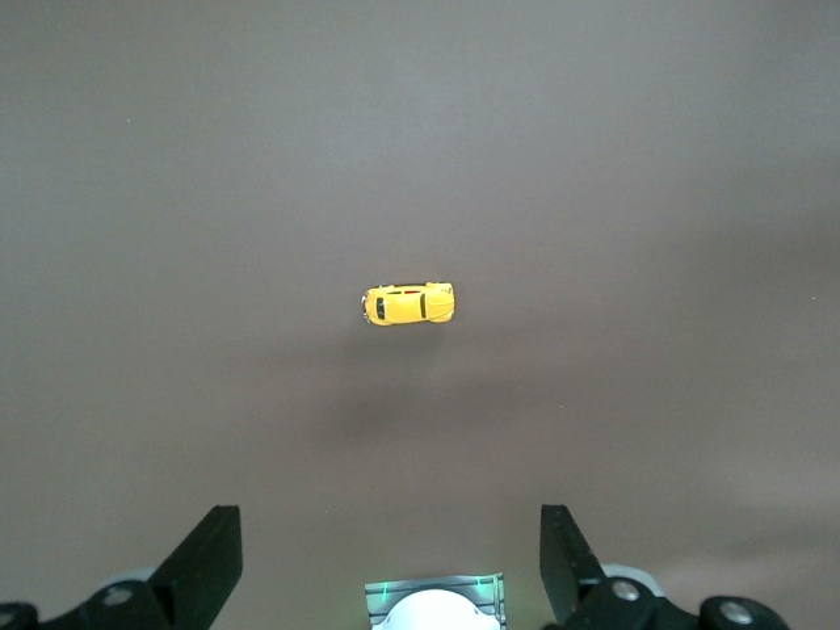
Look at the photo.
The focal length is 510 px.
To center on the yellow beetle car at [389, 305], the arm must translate left.
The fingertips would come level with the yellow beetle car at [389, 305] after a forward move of 43.1 cm.
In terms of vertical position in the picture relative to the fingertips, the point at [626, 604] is further down.
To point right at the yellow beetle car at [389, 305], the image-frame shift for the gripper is up.
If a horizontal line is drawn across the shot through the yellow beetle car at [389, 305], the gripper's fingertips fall below it.
